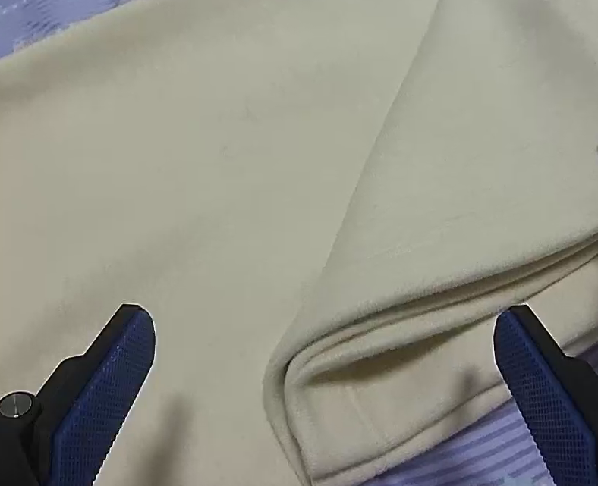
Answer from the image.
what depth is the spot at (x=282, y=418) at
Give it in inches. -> Roughly 6 in
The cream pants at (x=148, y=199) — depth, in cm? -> Roughly 20 cm
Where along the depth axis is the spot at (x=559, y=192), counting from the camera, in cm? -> Roughly 16 cm
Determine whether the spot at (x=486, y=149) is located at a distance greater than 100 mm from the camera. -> Yes
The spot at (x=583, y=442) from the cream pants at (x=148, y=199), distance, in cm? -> Roughly 19 cm
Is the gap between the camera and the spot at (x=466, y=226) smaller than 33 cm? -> Yes
